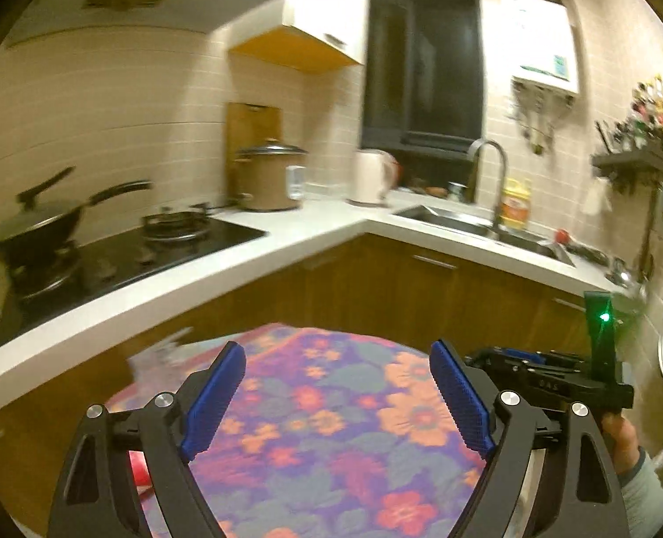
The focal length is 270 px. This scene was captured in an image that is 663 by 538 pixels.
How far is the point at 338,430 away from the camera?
1.030 ft

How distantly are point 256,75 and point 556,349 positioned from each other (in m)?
1.638

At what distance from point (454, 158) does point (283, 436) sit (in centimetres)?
141.5

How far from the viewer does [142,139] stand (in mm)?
703

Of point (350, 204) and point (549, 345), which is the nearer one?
point (549, 345)

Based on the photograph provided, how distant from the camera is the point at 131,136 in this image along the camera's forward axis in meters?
0.663

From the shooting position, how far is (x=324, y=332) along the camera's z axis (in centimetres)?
50.6

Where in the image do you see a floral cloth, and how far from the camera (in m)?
(339, 422), 0.327 m

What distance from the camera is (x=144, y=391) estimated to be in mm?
322

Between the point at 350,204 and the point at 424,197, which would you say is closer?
the point at 350,204

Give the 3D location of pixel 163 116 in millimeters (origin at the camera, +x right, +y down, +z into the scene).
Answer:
(-613, -552, 736)

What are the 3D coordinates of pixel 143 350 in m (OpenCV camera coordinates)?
(-0.337, 0.144, 0.387)

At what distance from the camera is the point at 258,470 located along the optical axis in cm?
25.1

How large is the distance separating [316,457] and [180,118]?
3.608 feet

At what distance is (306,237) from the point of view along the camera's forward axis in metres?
0.698

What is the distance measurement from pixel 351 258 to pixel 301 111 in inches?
35.84

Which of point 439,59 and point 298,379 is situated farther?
point 439,59

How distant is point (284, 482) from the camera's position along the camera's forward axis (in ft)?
0.789
